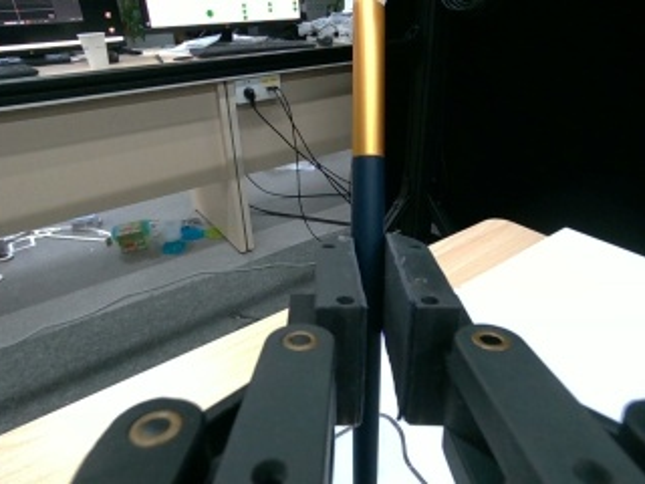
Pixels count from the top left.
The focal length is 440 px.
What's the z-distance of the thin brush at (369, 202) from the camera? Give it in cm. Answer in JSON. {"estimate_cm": 10.9}
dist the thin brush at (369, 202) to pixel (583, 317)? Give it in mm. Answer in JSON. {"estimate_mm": 360}
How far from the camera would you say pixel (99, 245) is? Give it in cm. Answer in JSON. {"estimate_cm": 198.1}
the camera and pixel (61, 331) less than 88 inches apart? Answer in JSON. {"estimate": true}
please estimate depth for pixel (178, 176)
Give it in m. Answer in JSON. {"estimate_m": 1.547}
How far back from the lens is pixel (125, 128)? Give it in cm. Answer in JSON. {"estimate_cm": 138.4}
